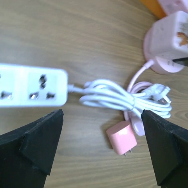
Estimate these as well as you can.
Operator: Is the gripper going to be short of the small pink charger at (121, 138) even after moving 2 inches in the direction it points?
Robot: no
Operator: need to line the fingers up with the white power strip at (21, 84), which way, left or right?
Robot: left
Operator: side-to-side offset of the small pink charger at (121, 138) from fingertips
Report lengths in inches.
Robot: right by 1.1
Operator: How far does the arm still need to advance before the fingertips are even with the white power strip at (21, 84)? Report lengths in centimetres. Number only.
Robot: 4.5
